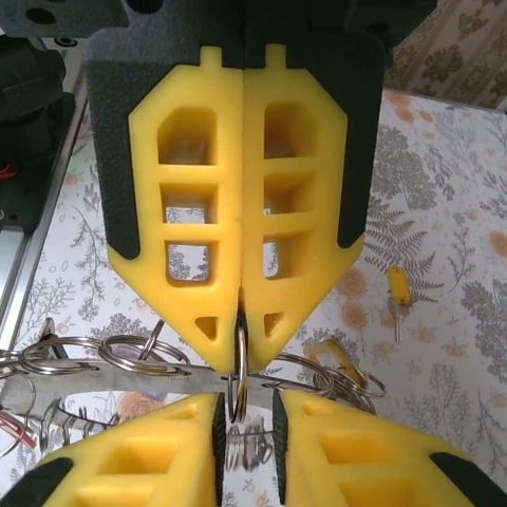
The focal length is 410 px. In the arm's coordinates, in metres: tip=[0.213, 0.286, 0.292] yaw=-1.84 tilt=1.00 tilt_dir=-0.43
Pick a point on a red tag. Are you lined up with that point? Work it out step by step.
Red tag: pixel (7, 424)
Going straight down, the gripper lands at: (164, 477)
Offset right in the image ≈ -0.122 m
Offset up in the image ≈ 0.036 m
Image right, in the arm's axes = (cos(yaw), sin(yaw)) = (cos(-1.84), sin(-1.84)) = (-0.266, -0.964)
Image up, in the arm's axes = (-sin(yaw), cos(yaw)) = (0.964, -0.266)
Move = offset right × image right + offset up × image up = -0.122 × (-0.266, -0.964) + 0.036 × (0.964, -0.266) = (0.067, 0.108) m
Goal = tip + move = (0.213, 0.286) + (0.067, 0.108) = (0.280, 0.394) m
Distance to move = √(0.067² + 0.108²) = 0.127 m
Lined up (within 0.02 m)? 0.127 ≥ 0.02, so no
